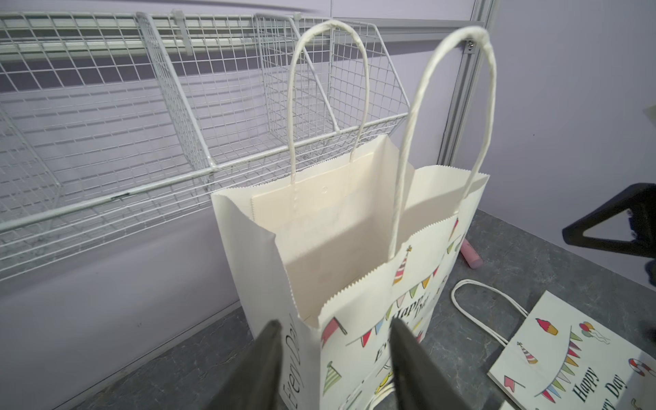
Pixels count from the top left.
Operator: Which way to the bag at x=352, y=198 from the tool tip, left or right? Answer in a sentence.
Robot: The side of the gripper that the bag at x=352, y=198 is on is the right.
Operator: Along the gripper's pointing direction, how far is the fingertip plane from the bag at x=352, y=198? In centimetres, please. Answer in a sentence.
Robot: In the gripper's forward direction, the gap from the tips to the bag at x=352, y=198 measures 18.1 centimetres.
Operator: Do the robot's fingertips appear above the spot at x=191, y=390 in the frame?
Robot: Yes.
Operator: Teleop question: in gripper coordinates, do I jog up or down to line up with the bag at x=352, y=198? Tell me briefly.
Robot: Move the gripper down.
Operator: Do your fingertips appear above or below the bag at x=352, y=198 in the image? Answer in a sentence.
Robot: The fingertips appear below the bag at x=352, y=198 in the image.
